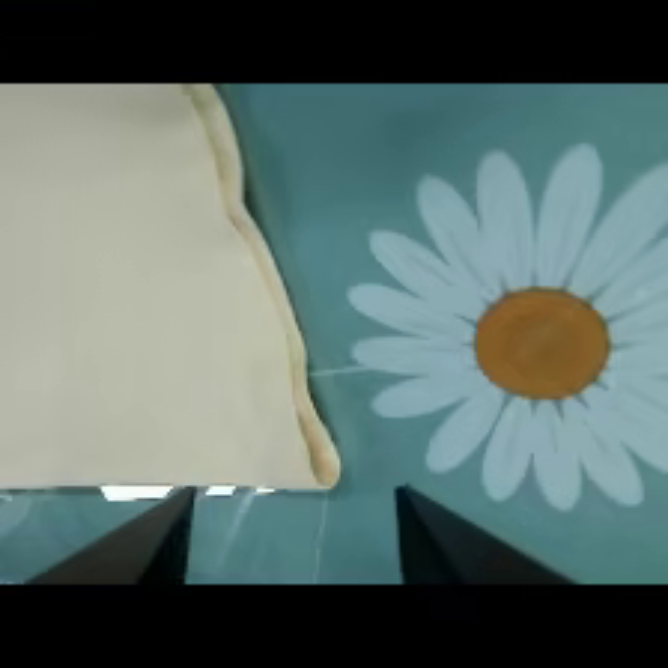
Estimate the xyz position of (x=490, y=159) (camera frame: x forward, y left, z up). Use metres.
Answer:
(0.187, -0.055, 0.058)

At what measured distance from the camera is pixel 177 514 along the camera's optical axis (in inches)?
6.77

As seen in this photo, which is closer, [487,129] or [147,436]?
[487,129]

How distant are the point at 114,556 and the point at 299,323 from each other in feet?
0.366

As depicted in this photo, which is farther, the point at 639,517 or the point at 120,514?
the point at 120,514

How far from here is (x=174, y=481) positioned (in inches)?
11.46

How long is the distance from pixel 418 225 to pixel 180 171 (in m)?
0.080

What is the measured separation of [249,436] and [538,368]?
0.109m

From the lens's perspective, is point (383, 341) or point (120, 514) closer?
point (383, 341)

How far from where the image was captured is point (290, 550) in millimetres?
288

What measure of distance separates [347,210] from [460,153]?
37mm

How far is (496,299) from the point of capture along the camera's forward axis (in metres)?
0.203

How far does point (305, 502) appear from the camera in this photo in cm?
27.1

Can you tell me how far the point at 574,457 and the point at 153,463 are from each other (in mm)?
164

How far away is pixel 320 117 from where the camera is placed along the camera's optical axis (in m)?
0.200

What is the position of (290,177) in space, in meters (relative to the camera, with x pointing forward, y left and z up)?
(0.212, 0.000, 0.060)

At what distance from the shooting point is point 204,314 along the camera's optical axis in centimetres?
24.2

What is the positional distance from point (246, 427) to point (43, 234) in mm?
104

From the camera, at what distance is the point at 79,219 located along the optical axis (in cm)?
24.5

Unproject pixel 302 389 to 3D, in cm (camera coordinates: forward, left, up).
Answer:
(24.1, -0.5, -0.6)

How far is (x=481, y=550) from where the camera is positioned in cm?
14.8
